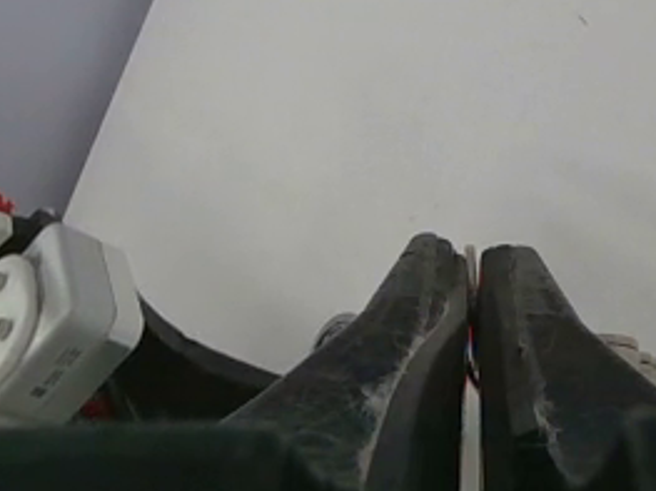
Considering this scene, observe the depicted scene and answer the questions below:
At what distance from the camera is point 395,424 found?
0.254 feet

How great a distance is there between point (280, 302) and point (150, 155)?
9.81 inches

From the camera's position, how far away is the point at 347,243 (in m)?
0.470

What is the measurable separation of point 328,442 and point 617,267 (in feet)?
0.884

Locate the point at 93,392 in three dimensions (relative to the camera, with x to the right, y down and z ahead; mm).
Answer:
(-63, 40, 290)

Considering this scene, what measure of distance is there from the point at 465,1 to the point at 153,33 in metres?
0.403

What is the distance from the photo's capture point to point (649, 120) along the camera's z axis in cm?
32.5

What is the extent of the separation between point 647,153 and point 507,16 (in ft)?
0.365

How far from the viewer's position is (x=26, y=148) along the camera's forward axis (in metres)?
0.854

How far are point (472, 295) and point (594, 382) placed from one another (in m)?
0.030

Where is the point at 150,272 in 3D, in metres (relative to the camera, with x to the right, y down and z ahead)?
(-0.112, 0.016, 0.669)

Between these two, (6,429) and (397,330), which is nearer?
(6,429)

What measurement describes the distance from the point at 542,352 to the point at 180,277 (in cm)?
54.0

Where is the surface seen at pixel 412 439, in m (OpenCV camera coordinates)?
(0.006, 0.014, 0.074)

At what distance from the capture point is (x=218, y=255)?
587mm

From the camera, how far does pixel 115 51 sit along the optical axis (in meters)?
0.847

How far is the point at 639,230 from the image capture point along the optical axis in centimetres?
31.9

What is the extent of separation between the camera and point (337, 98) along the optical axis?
51.3 cm

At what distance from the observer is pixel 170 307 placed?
0.628 metres
